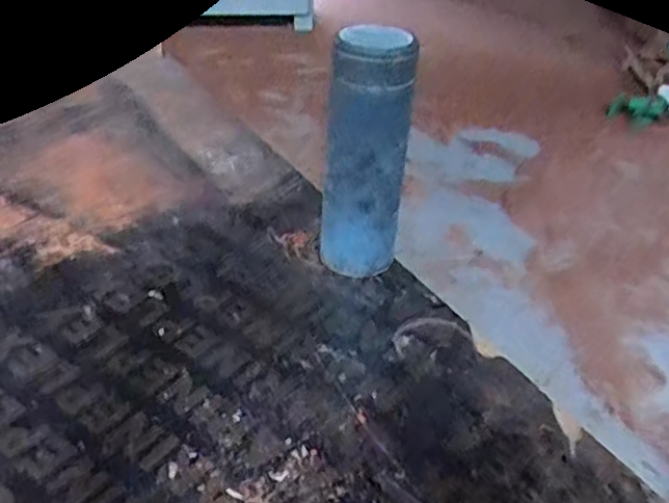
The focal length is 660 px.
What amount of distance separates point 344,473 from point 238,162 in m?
0.42

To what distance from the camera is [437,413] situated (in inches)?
18.96

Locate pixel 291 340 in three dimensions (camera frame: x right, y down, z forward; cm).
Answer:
(-3.5, 7.2, 53.3)

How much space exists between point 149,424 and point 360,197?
24.5cm

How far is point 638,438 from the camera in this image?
133.3 cm

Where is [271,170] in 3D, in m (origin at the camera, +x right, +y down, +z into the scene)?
(-0.071, -0.091, 0.742)

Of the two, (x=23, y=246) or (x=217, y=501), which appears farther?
(x=23, y=246)

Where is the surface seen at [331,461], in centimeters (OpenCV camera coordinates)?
(-0.2, 14.2, 44.4)

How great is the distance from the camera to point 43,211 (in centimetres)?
65.6

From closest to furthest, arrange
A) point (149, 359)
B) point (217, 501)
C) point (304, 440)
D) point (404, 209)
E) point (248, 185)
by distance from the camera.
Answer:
point (217, 501)
point (304, 440)
point (149, 359)
point (248, 185)
point (404, 209)

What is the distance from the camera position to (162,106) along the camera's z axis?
0.86 metres

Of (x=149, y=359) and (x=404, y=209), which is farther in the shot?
(x=404, y=209)

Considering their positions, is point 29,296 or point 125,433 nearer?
point 125,433

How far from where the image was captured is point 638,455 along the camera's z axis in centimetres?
126.5

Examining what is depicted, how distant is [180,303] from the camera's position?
55.9 centimetres

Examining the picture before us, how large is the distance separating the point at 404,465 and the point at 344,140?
9.96 inches

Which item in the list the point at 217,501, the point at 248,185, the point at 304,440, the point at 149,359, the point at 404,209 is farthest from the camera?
the point at 404,209

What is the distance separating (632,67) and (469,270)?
1.58 m

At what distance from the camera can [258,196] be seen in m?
0.70

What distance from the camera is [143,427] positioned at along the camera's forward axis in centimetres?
45.8

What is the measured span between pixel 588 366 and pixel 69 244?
1198 mm

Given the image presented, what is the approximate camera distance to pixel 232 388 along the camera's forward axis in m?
0.49

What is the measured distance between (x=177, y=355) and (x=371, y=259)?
0.19 m
